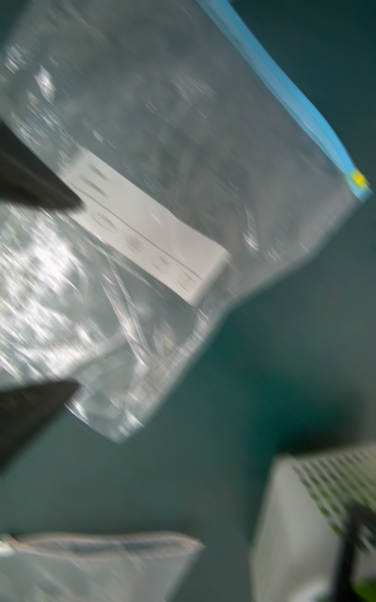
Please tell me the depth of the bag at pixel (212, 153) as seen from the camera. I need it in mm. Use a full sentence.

Relative to the camera, the bag at pixel (212, 153) sits at a depth of 183 millimetres.

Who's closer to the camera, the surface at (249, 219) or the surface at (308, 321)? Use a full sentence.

Looking at the surface at (249, 219) and the surface at (308, 321), what sits nearer the lens is the surface at (249, 219).

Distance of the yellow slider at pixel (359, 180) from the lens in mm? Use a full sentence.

The photo places the yellow slider at pixel (359, 180) at a depth of 205 millimetres.

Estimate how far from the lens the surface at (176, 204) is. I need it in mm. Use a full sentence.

The z-distance from the camera to the surface at (176, 204) is 193 millimetres.

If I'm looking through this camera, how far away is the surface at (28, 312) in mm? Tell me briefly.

The surface at (28, 312) is at a depth of 207 millimetres.

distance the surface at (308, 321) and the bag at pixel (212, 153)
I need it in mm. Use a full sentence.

The real-world distance between the surface at (308, 321) and the bag at pixel (212, 153) is approximately 195 millimetres.

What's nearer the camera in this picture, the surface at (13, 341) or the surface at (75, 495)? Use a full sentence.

Checking the surface at (13, 341) against the surface at (75, 495), the one with less depth is the surface at (13, 341).

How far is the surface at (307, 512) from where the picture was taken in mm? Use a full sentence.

The surface at (307, 512) has a depth from the camera of 189 millimetres.

